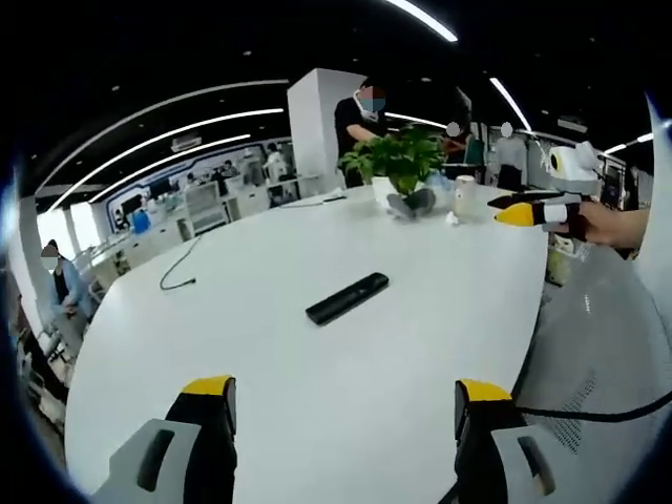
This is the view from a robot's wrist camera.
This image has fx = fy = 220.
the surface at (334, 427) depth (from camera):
0.182 metres.
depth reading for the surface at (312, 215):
0.856 metres.
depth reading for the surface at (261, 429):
0.178 metres.
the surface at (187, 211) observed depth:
1.820 metres.
